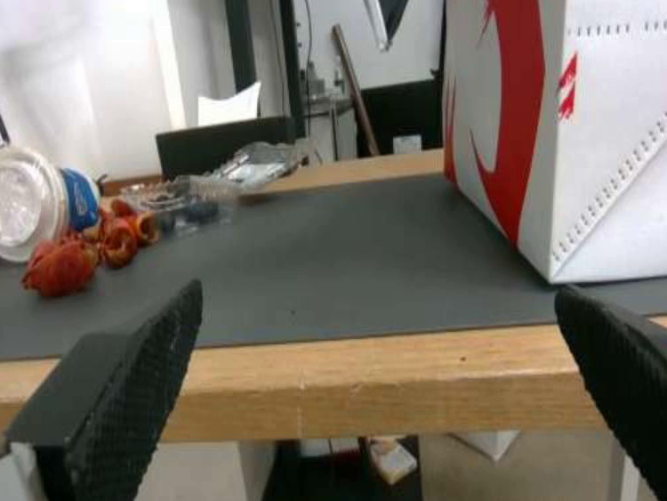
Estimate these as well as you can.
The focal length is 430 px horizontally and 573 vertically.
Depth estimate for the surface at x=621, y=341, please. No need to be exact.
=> Roughly 10 centimeters.
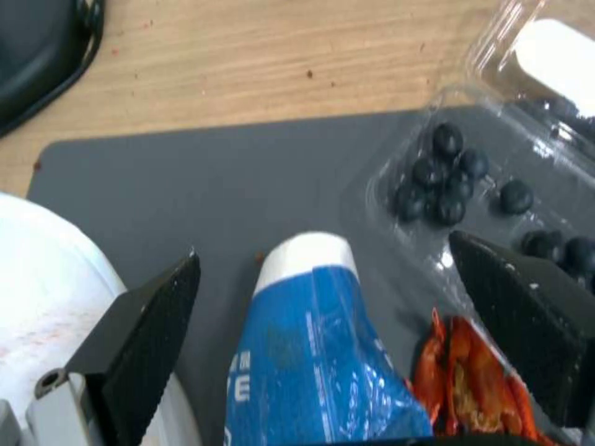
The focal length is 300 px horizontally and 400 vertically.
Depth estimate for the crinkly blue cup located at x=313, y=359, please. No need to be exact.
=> Roughly 14 centimeters.
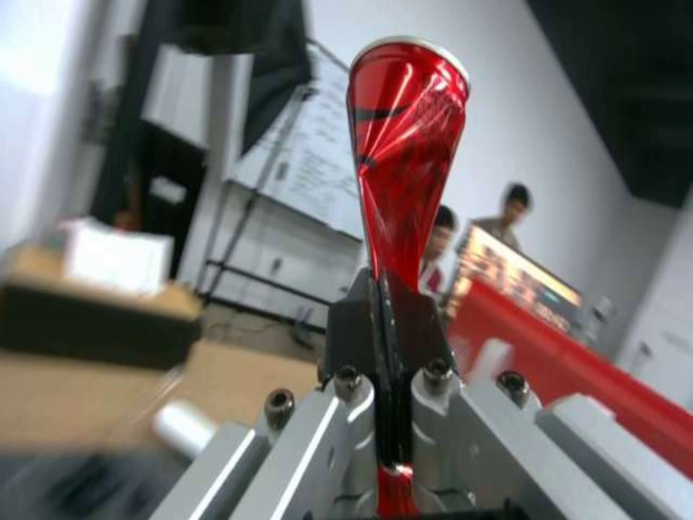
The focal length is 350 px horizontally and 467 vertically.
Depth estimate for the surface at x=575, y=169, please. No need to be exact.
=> Roughly 418 centimeters.
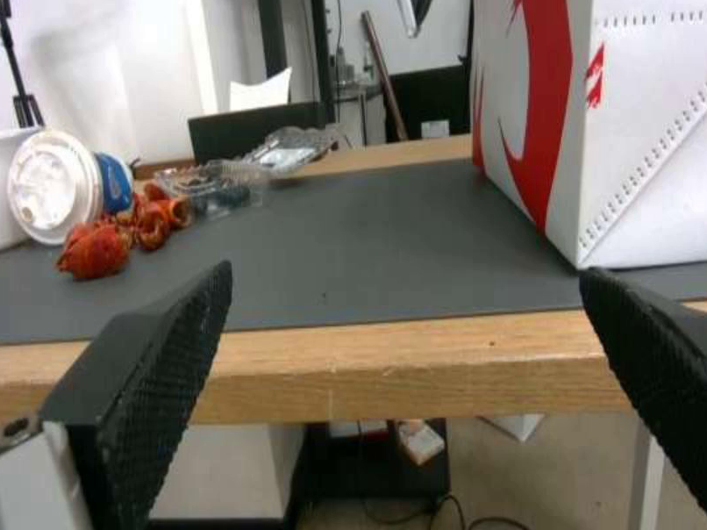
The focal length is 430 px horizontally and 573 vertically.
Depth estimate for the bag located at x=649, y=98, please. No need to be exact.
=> Roughly 21 centimeters.
